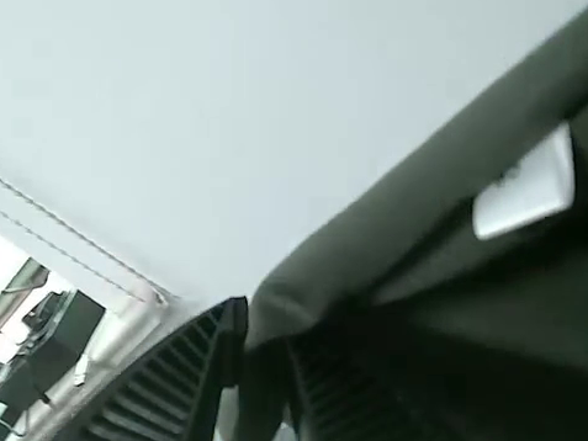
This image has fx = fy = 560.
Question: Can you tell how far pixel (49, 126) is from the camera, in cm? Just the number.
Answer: 55.2

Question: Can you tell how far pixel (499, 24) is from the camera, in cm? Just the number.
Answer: 50.7

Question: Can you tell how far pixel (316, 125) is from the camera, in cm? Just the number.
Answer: 55.4

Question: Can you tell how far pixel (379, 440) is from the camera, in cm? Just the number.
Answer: 8.7

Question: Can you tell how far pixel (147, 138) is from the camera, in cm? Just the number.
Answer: 56.1

